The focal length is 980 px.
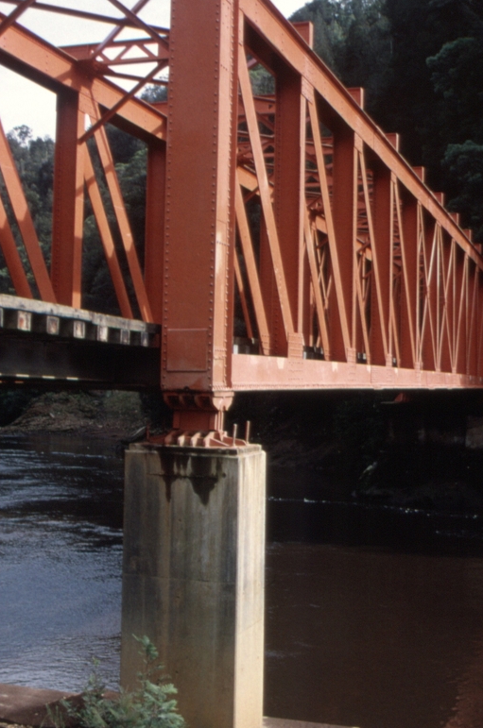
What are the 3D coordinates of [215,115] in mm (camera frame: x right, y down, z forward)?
(-291, -2759, 10762)

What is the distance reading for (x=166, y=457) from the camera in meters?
10.6

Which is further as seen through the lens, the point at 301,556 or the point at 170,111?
the point at 301,556

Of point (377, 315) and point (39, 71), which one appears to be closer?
point (39, 71)

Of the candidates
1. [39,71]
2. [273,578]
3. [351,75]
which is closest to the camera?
[39,71]

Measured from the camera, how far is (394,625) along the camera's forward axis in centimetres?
2090

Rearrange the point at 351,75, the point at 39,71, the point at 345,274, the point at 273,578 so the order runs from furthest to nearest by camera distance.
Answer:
1. the point at 351,75
2. the point at 273,578
3. the point at 345,274
4. the point at 39,71

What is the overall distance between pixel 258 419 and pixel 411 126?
746 inches

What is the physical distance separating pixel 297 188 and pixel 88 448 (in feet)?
146

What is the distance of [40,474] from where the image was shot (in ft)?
140

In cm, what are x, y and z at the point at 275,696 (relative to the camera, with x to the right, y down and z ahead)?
(52, 520, 1582)

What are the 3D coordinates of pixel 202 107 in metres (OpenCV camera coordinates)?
(-0.43, -2.87, 10.82)

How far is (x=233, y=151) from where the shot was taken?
11.4m

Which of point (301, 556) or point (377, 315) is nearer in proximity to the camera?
point (377, 315)

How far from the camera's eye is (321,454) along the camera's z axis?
51.8 meters

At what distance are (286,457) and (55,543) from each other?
88.0ft

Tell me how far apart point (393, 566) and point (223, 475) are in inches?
696

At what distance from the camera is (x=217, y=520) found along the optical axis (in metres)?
10.3

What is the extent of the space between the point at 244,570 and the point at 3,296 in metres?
3.77

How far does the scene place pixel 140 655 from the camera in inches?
409

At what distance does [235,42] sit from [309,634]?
40.7 feet

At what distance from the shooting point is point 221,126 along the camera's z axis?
427 inches

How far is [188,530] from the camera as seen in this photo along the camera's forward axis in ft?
34.1
